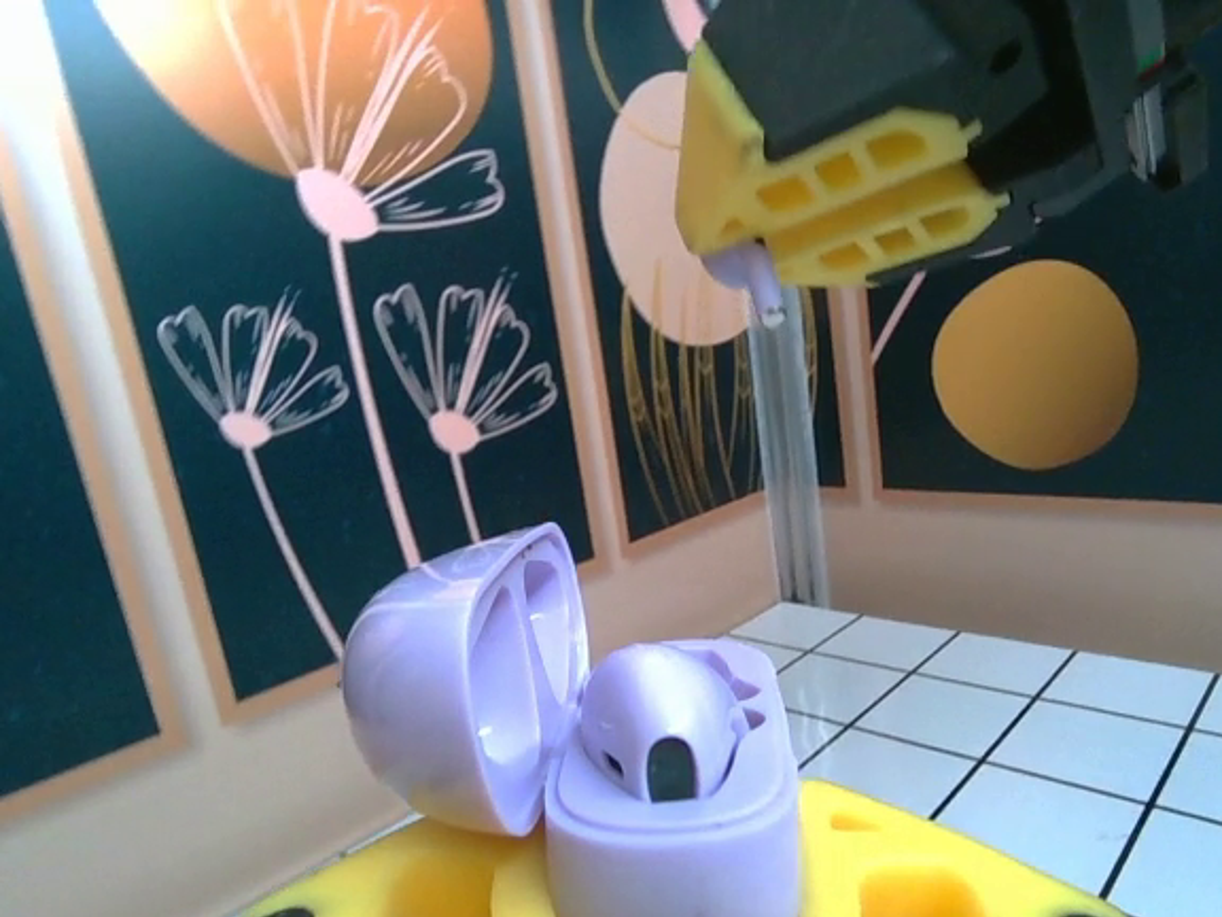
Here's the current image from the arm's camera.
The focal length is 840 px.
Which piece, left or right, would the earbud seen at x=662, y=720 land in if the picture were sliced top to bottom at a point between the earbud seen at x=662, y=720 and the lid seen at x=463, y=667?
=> Right
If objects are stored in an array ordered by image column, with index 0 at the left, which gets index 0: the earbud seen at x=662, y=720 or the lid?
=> The lid
